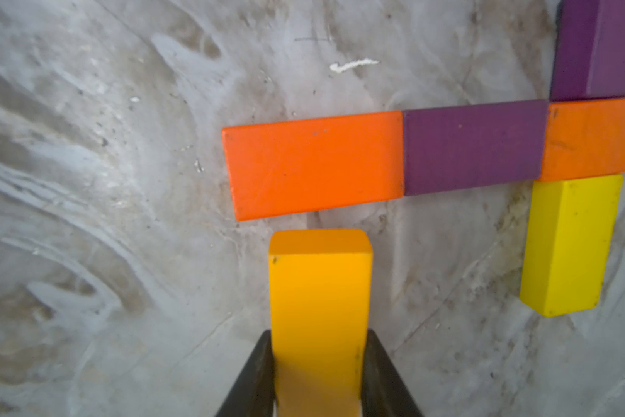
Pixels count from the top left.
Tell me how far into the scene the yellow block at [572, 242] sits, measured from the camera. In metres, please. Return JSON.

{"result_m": 0.113}

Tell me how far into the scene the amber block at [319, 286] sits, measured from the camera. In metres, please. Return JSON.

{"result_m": 0.074}

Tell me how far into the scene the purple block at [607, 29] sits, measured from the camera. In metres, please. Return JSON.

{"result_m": 0.094}

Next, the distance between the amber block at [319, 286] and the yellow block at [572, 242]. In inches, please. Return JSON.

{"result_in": 4.6}

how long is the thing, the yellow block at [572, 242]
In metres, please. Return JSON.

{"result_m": 0.059}

